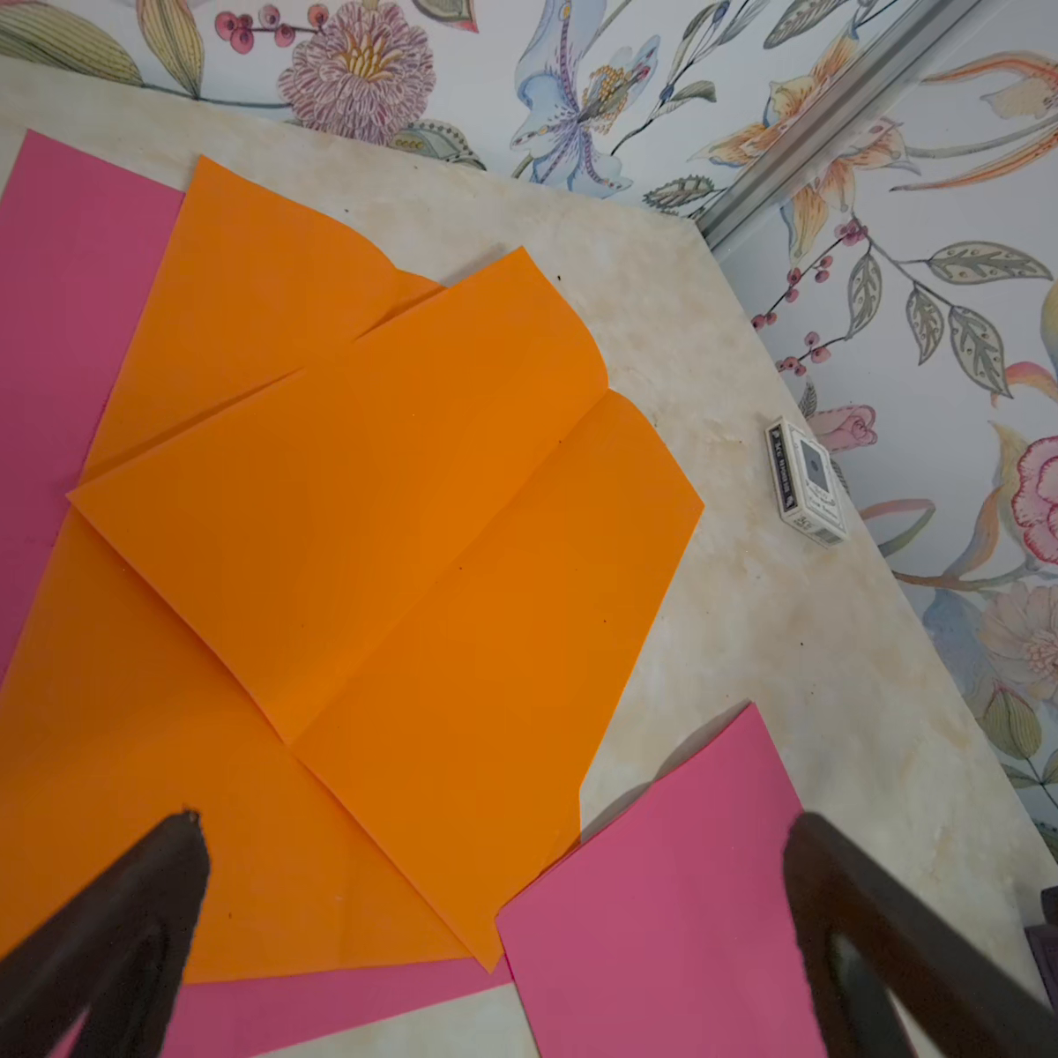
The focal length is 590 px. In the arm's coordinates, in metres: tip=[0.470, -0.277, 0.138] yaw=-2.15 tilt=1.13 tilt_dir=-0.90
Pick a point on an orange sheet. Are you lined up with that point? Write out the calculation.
Orange sheet: pixel (413, 534)
Where the gripper would land if lowered vertically: (277, 881)
Gap right in the image ~ 0.034 m
Gap up in the image ~ 0.125 m
Image right, in the arm's axes = (cos(yaw), sin(yaw)) = (cos(-2.15), sin(-2.15)) = (-0.547, -0.837)
Image up, in the arm's axes = (-sin(yaw), cos(yaw)) = (0.837, -0.547)
Move = gap right * image right + gap up * image up = 0.034 * (-0.547, -0.837) + 0.125 * (0.837, -0.547) = (0.086, -0.097) m
New position = tip + move = (0.470, -0.277) + (0.086, -0.097) = (0.556, -0.374) m
Distance to move = sqrt(0.086**2 + (-0.097)**2) = 0.130 m
Lined up (within 0.02 m)? 0.130 >= 0.02, so no
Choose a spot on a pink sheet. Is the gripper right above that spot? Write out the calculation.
Pink sheet: pixel (648, 935)
Where the gripper would land if lowered vertically: (277, 881)
Gap right in the image ~ 0.159 m
Gap up in the image ~ -0.016 m
Image right, in the arm's axes = (cos(yaw), sin(yaw)) = (cos(-2.15), sin(-2.15)) = (-0.547, -0.837)
Image up, in the arm's axes = (-sin(yaw), cos(yaw)) = (0.837, -0.547)
Move = gap right * image right + gap up * image up = 0.159 * (-0.547, -0.837) + (-0.016) * (0.837, -0.547) = (-0.100, -0.124) m
New position = tip + move = (0.470, -0.277) + (-0.100, -0.124) = (0.370, -0.401) m
Distance to move = sqrt((-0.100)**2 + (-0.124)**2) = 0.159 m
Lined up (within 0.02 m)? 0.159 >= 0.02, so no
